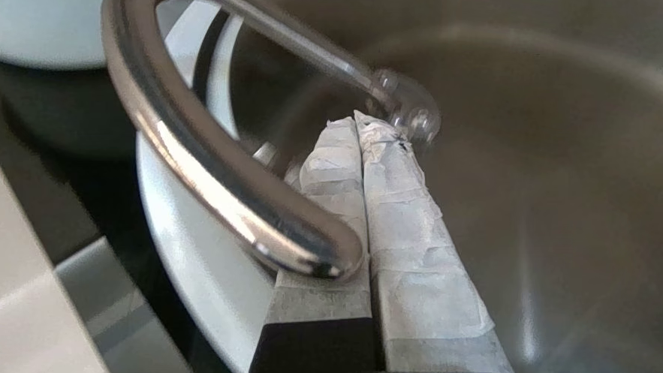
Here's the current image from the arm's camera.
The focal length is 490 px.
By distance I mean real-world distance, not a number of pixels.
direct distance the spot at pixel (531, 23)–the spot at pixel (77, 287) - 325 mm
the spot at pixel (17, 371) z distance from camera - 241 mm
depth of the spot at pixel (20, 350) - 247 mm
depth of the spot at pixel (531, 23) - 320 mm
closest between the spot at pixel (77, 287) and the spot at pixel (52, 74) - the spot at pixel (77, 287)
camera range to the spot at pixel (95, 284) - 269 mm
